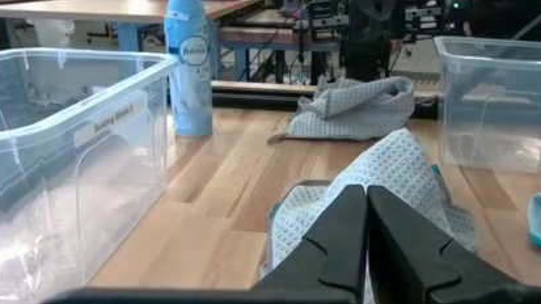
(1) Depth check: which is nearer the camera, pixel <240, 237> or pixel <364, 224>?
Options: pixel <364, 224> | pixel <240, 237>
Solution: pixel <364, 224>
(2) Relative to the camera, is pixel <351, 270> nearer than pixel <515, 96>?
Options: No | Yes
Solution: Yes
(3) closer one? pixel <173, 190> / pixel <83, 227>
Options: pixel <173, 190> | pixel <83, 227>
Solution: pixel <83, 227>
(4) Distance of pixel <210, 282> from camera < 6.5 in?
Options: Yes | No
Solution: No
(5) How far from pixel <210, 282> is pixel <515, 96>?
Options: 16 in | 24 in | 11 in | 35 in
Solution: 16 in
